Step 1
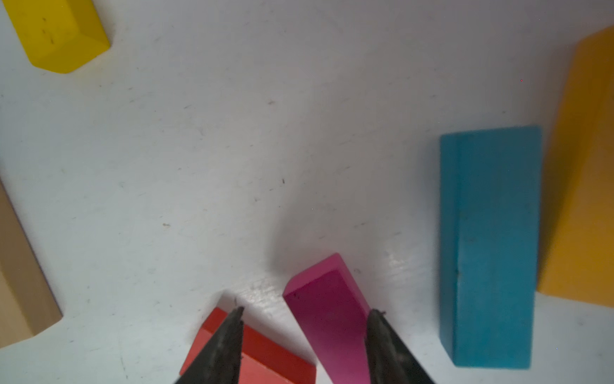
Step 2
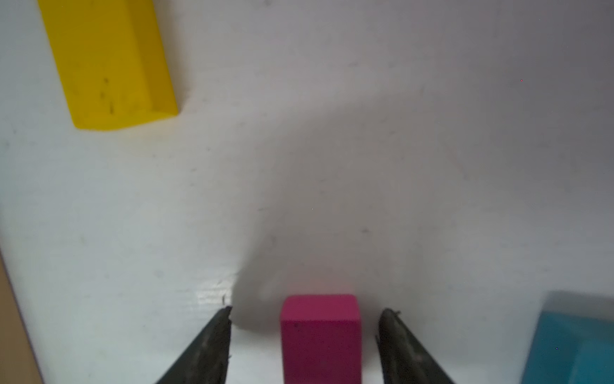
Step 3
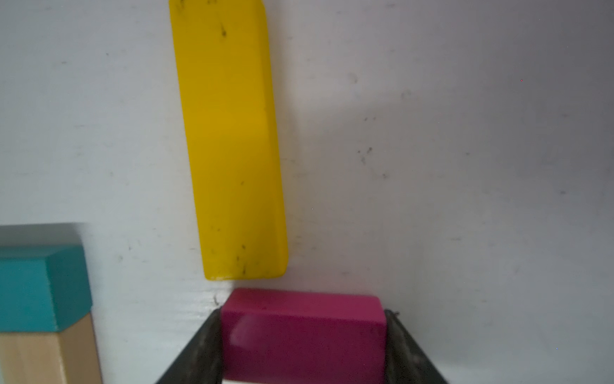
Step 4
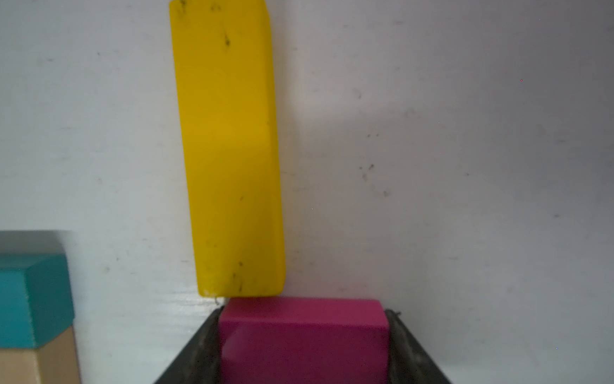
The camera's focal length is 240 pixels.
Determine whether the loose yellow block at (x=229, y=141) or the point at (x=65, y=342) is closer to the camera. the loose yellow block at (x=229, y=141)
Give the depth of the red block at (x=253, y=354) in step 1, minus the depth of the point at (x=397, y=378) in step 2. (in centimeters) 2.5 cm
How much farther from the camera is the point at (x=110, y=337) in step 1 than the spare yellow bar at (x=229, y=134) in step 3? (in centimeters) 5.3 cm
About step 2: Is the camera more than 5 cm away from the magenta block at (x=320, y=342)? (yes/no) yes
